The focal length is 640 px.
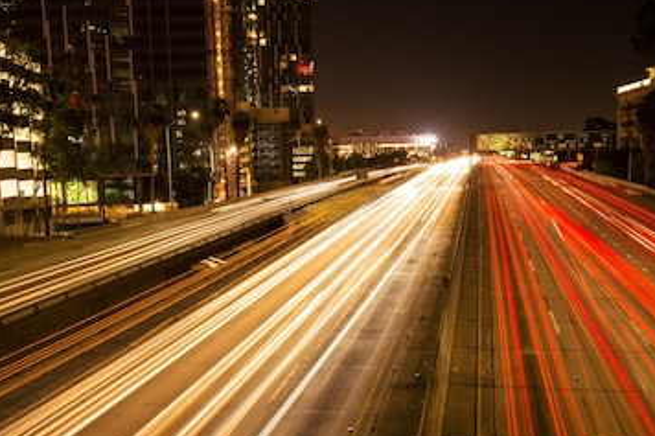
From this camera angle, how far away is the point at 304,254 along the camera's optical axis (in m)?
36.4

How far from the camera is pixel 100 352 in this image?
19407 millimetres

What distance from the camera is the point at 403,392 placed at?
15668mm

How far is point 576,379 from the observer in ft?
52.1

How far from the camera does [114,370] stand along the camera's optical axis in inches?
691

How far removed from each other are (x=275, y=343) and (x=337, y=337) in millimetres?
2054

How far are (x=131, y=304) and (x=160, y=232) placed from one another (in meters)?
20.8

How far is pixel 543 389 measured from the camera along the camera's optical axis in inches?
602

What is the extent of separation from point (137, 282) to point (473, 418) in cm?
1722

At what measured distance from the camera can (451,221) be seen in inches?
2007

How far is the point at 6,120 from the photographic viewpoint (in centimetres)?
4616

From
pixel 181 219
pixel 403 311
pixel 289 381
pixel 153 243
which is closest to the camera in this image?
pixel 289 381

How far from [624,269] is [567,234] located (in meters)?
11.3

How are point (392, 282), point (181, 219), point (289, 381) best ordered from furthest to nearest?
point (181, 219) → point (392, 282) → point (289, 381)

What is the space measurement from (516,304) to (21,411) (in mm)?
16702

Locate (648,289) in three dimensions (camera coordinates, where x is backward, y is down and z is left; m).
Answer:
(-25.46, 2.90, -12.87)

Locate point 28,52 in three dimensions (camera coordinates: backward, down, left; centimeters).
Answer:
(-4753, -1202, 2180)

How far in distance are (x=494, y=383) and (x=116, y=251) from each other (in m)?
27.0

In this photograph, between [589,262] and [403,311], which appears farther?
[589,262]

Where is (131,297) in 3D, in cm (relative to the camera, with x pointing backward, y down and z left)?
(-2597, 323, 794)

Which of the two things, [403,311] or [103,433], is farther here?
[403,311]

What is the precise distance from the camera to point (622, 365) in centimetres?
1688
